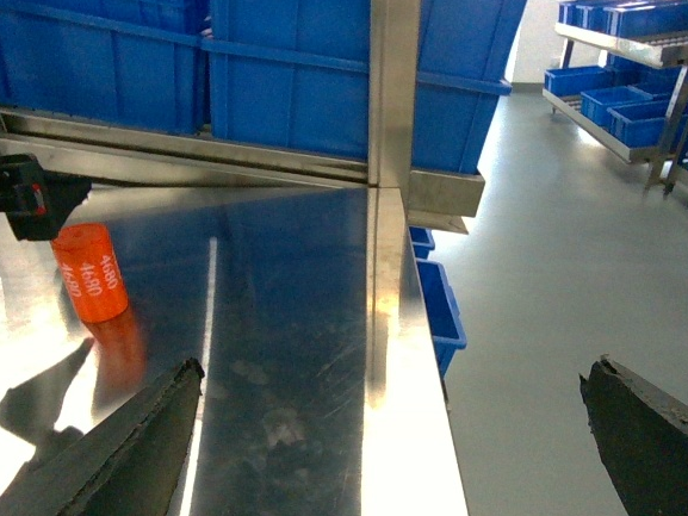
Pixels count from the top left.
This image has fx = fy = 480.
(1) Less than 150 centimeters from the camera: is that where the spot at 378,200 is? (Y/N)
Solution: Y
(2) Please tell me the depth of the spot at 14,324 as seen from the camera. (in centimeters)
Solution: 44.6 centimeters, roughly.
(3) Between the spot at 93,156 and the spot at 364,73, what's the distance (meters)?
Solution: Around 0.433 meters.
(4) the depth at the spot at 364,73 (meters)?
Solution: Looks like 0.726 meters.
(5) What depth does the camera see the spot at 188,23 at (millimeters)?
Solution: Somewhere near 766 millimeters.
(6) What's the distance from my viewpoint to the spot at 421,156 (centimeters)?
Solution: About 80.0 centimeters.
